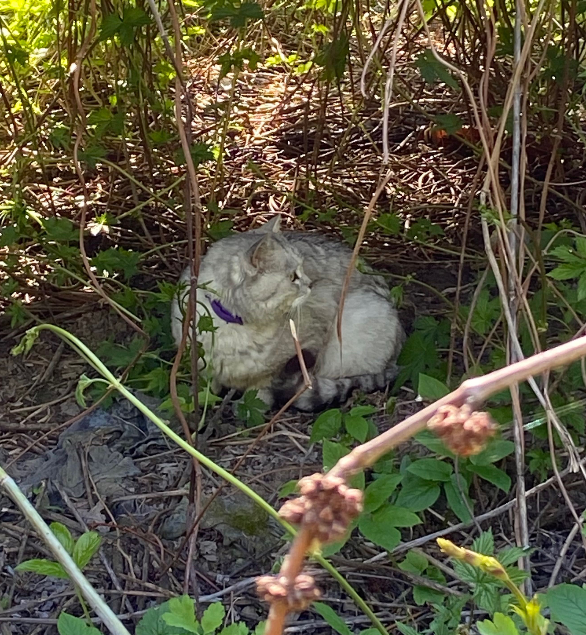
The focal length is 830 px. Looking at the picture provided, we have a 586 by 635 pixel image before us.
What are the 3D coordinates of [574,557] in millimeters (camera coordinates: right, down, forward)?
(740, 630, 2190)

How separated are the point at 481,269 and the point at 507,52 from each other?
0.85 metres

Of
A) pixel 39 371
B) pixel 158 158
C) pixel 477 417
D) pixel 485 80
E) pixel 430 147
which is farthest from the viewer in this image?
pixel 430 147

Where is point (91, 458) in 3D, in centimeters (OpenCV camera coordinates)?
(-64, 45, 265)

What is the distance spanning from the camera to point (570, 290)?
9.30 ft

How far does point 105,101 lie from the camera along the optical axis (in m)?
4.59

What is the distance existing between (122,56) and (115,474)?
6.51ft

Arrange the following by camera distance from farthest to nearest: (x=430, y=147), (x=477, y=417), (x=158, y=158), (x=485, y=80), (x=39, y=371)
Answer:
(x=430, y=147) > (x=158, y=158) > (x=39, y=371) > (x=485, y=80) > (x=477, y=417)

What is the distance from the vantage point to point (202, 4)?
11.0 feet

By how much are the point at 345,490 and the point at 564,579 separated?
165 centimetres

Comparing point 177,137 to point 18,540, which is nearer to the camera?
point 18,540

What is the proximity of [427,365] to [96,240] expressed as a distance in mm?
1696

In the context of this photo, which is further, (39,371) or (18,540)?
(39,371)

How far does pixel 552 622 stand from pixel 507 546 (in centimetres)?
52

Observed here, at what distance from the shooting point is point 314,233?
143 inches

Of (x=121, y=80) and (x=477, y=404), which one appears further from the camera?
(x=121, y=80)

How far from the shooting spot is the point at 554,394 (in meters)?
2.43

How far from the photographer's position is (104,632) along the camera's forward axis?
2007mm

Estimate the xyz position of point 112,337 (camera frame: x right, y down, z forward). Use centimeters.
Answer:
(-70, 8, 322)

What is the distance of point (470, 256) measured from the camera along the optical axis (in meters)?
3.42

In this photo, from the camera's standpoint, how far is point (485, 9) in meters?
2.27

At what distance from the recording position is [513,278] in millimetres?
2064

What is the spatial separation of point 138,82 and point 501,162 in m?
1.49
